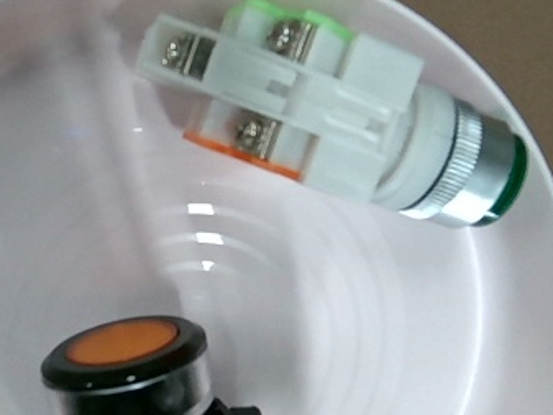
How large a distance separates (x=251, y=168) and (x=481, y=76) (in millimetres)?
54

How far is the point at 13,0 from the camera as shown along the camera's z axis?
4.57 inches

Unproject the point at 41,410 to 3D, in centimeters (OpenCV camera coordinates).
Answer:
(-5.6, 4.9, 14.6)

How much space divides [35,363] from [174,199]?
5.1 cm

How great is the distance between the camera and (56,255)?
0.141 m

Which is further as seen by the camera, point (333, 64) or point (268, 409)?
point (268, 409)

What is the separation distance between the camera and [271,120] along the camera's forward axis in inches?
4.53

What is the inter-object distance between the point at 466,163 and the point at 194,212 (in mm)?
61

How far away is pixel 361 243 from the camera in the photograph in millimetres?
162

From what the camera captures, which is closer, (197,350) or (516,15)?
(197,350)

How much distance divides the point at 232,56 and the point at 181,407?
0.067m

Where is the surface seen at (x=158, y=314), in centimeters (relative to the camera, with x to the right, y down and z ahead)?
(-2.9, 2.6, 15.1)

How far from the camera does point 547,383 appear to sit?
0.546 feet

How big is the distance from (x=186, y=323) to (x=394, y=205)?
51 mm

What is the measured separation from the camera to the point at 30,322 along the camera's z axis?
0.142m

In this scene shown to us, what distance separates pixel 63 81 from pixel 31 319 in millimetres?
55

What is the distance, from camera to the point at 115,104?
0.453 feet

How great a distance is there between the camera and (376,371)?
168 mm

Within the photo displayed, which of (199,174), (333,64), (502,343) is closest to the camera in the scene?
(333,64)

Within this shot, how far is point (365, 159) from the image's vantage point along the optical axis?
0.400 feet

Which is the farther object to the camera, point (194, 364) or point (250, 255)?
point (250, 255)

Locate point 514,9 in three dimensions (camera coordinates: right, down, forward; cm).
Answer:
(5.8, -4.9, 16.4)

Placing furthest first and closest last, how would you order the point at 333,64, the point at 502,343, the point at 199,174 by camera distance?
1. the point at 502,343
2. the point at 199,174
3. the point at 333,64
